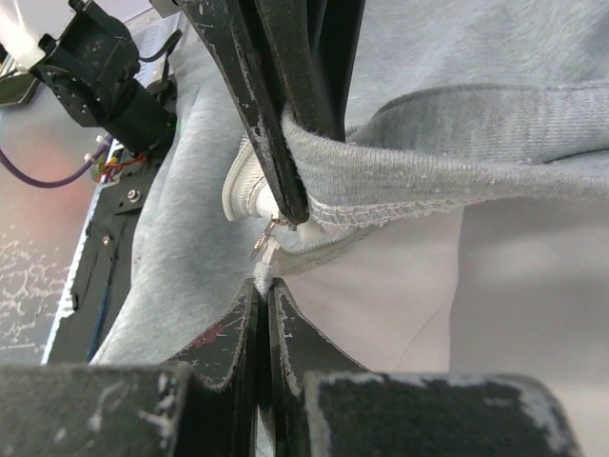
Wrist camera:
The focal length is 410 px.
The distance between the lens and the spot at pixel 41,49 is 32.3cm.
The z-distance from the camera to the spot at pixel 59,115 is 61.5cm.
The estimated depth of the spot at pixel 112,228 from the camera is 42.0cm.
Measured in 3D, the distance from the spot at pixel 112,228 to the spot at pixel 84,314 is 9.3cm.
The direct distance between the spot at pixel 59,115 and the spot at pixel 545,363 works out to 68.9cm.
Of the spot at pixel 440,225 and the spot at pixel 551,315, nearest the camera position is the spot at pixel 551,315.
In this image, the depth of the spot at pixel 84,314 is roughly 37.6cm.
